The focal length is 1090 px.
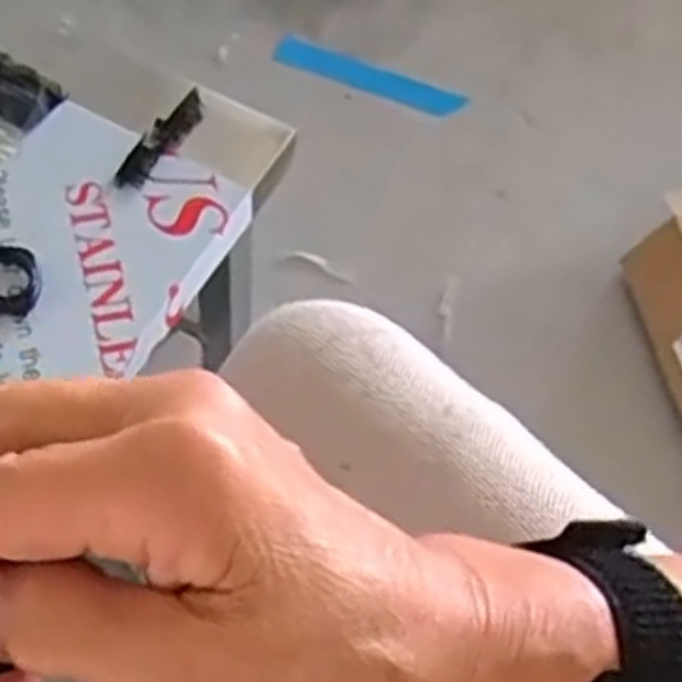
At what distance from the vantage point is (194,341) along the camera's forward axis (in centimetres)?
86.6

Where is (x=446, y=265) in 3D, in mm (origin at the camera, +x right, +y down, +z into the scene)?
(112, -82, 1215)

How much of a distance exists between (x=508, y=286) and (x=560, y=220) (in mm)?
141

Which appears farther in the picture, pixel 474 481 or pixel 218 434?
pixel 474 481

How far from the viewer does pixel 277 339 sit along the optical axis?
1.818ft

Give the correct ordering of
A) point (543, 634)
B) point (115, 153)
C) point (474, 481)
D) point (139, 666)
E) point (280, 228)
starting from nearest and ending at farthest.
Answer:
point (139, 666) < point (543, 634) < point (474, 481) < point (115, 153) < point (280, 228)

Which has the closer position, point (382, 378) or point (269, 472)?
point (269, 472)

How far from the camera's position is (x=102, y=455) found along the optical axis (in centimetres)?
21.5

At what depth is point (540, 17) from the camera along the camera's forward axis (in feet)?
4.620

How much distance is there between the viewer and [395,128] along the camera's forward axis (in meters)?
1.283

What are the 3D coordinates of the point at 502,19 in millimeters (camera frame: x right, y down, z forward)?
(196, -396, 1391)

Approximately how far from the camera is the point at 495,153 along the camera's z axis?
1.249 metres

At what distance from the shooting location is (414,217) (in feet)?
4.105

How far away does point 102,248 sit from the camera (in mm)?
629

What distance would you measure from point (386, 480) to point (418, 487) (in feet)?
0.048

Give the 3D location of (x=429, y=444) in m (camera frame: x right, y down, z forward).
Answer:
(0.039, 0.047, 0.506)

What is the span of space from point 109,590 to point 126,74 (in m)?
0.565

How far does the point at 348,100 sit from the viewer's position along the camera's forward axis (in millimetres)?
1297

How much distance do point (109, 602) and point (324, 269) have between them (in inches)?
37.78

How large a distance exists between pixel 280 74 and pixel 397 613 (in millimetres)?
1148

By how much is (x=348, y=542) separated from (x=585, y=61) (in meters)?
1.240

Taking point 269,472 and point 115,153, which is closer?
point 269,472

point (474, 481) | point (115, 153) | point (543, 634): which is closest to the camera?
point (543, 634)
